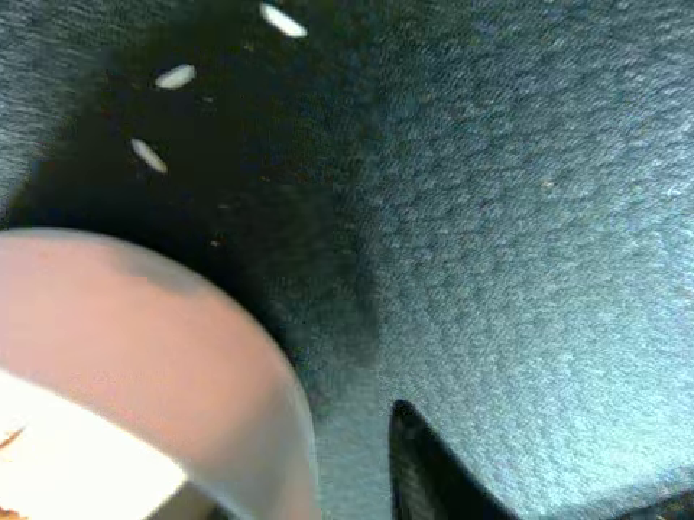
[request] need distance the white bowl at (88, 332) to the spot at (554, 483)
No need to be exact.
[reply] approx 0.12 m
[request] How far is the white bowl at (88, 332) from where the picture was taken? No need to be exact.
[reply] Its depth is about 0.07 m.
[request] Tell me the distance from the viewpoint to the spot at (472, 172). No need to be exact.
[reply] It's roughly 0.08 m from the lens.
[request] Which is the far one, the spot at (554, 483) or the spot at (474, 38)?
[reply] The spot at (554, 483), it's more distant.
